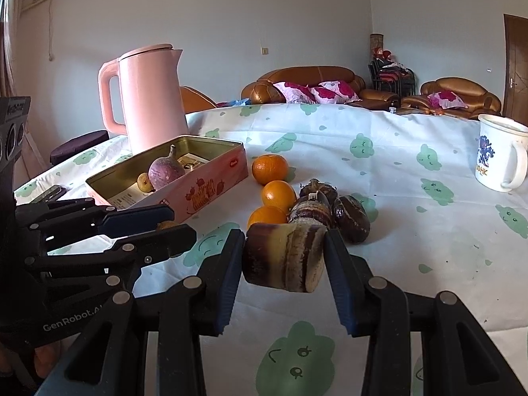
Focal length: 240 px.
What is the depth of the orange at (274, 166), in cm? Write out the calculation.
Actual span ≈ 4.7 cm
Edge pixels: (252, 173), (287, 163)
Span in the image = √((287 − 252)² + (173 − 163)²) = 36 px
Depth = focal length × actual span / span in the image = 240 × 4.7 / 36 = 31.3 cm
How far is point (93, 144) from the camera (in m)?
1.520
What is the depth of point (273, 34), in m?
2.829
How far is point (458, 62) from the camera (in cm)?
291.7
